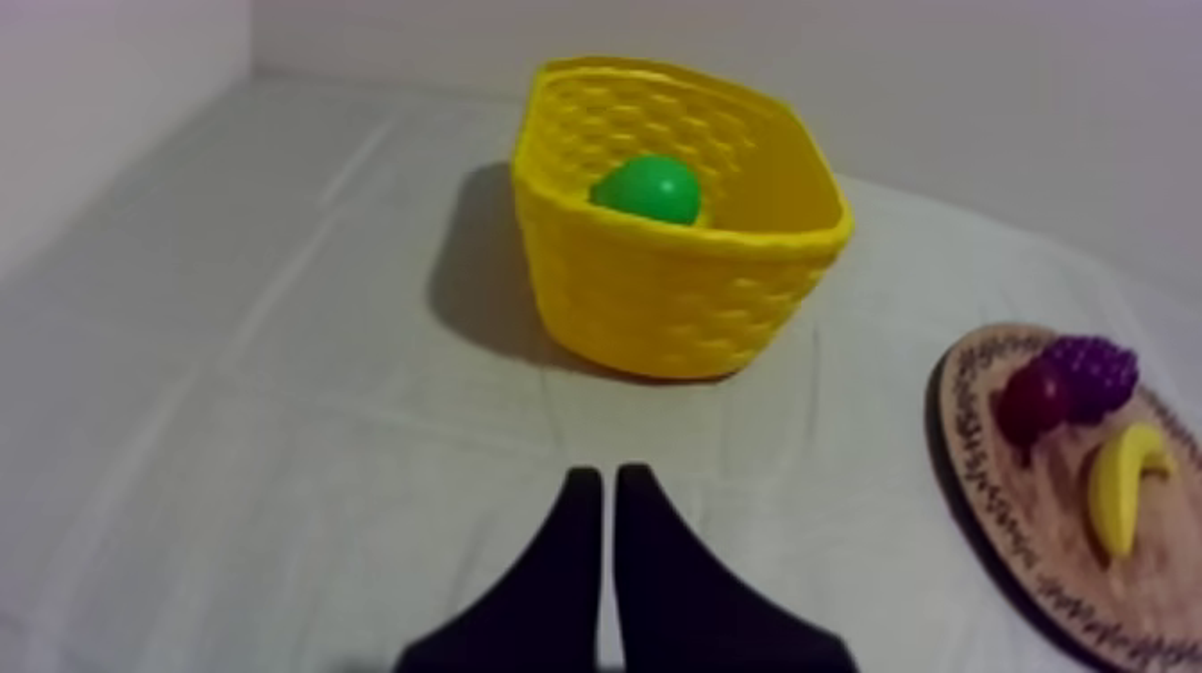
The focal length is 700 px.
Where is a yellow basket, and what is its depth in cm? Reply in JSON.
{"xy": [666, 298], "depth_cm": 34.6}
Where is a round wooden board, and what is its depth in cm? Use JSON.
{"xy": [1117, 609], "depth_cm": 31.5}
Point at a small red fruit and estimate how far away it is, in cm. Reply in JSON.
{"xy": [1032, 405], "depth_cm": 39.7}
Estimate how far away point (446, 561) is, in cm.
29.6
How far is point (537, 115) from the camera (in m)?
0.41
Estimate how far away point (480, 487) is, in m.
0.33
